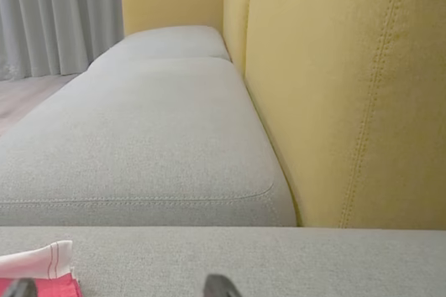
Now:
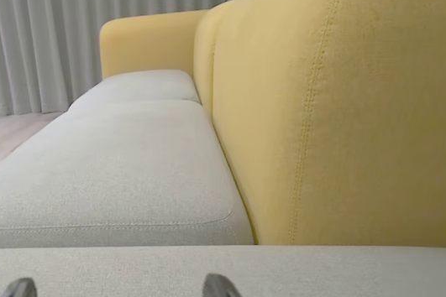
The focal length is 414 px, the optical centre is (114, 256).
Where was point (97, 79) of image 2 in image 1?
[118, 37]
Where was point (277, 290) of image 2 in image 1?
[344, 291]
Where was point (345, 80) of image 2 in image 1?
[431, 23]
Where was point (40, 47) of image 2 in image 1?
[59, 4]
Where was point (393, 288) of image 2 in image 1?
out of view
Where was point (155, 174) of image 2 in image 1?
[184, 140]
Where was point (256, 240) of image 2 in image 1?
[300, 219]
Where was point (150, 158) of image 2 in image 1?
[178, 122]
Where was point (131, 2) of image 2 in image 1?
out of view
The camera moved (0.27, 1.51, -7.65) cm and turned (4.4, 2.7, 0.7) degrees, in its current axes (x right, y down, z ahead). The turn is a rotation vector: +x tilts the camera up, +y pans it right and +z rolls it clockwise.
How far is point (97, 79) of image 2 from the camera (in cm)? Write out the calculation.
In image 1: (118, 37)
Lens distortion: small
Corrected for the turn = (118, 37) rotated by (-4.4, -2.7, -0.7) degrees = (96, 76)
Disparity in y = 76 - 79 = -3 px, too small to triangulate
Depth ~ 366.9 cm
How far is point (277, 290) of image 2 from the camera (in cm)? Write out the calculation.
In image 1: (344, 291)
Lens distortion: small
Corrected for the turn = (344, 291) rotated by (-4.4, -2.7, -0.7) degrees = (322, 319)
Disparity in x = 322 - 277 = 45 px
Pixels from centre = 322 - 114 = 208 px
Depth = (focal length * move right - pixels from centre * move ahead) / disparity = (414 * 0.27 - 208 * (-7.65)) / 45 = (111.78 - (-1591.2)) / 45 = 1702.98 / 45 = 37.8 cm
